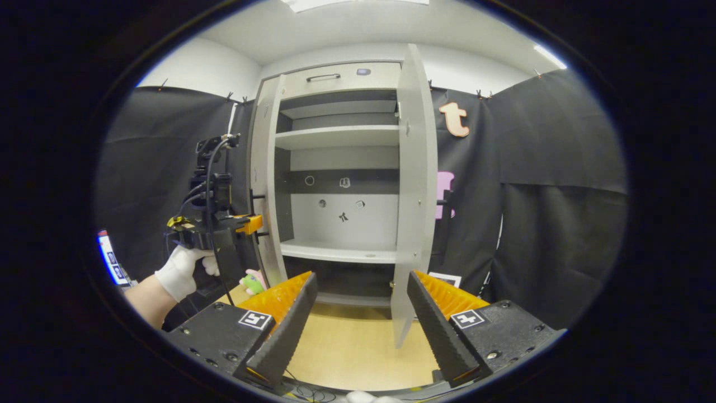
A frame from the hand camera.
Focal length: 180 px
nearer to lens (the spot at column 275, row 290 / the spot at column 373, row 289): the spot at column 275, row 290
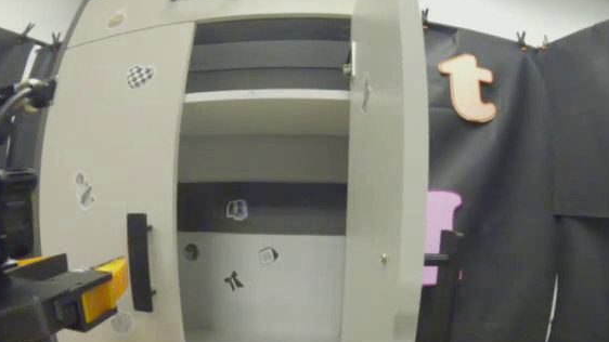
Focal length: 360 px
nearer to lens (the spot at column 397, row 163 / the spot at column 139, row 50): the spot at column 397, row 163
